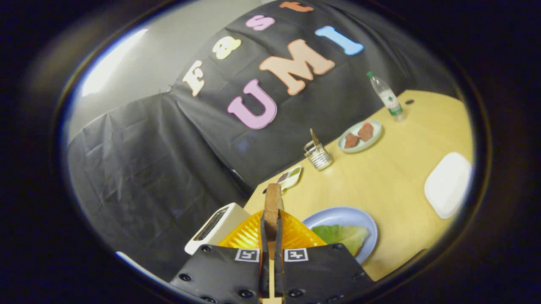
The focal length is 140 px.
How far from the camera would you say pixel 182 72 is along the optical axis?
831 millimetres

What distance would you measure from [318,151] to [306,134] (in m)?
0.314

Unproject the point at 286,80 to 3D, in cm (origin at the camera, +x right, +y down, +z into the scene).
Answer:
(7.3, -52.1, 69.2)

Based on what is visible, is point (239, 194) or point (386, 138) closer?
point (386, 138)

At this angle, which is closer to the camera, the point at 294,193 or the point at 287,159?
the point at 294,193

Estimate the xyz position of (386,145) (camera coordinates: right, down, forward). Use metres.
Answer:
(0.366, -0.045, 0.341)

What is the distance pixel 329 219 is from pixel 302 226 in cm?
21.5

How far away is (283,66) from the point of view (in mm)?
655

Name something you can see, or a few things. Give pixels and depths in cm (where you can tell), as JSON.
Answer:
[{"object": "leafy greens", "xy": [342, 236]}, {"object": "small dish", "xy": [290, 177], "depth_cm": 64.4}, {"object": "orange plate", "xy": [247, 236], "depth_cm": 8.8}, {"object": "blue plate", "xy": [344, 215], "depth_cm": 24.3}, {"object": "toaster", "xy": [215, 228], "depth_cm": 24.0}]

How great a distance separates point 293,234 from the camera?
9.1 centimetres

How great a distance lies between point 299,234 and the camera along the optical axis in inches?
3.53

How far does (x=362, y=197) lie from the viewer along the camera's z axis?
0.269 m

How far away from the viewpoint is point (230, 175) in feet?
3.347

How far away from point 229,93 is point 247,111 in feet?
0.684

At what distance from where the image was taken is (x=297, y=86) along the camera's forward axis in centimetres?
69.4

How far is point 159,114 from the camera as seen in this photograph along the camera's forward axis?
823 mm

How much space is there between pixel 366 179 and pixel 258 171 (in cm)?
80.0

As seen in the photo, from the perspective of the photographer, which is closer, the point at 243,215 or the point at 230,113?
the point at 243,215
